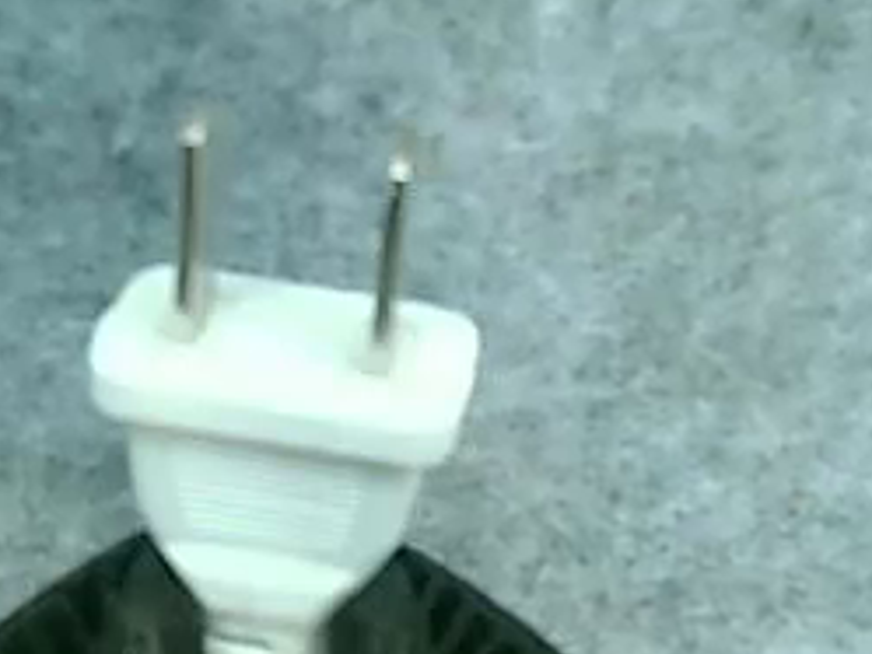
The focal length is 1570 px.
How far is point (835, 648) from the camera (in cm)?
15.3
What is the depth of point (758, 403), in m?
0.145
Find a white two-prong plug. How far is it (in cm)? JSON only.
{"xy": [288, 410], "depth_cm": 10.0}
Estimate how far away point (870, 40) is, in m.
0.134
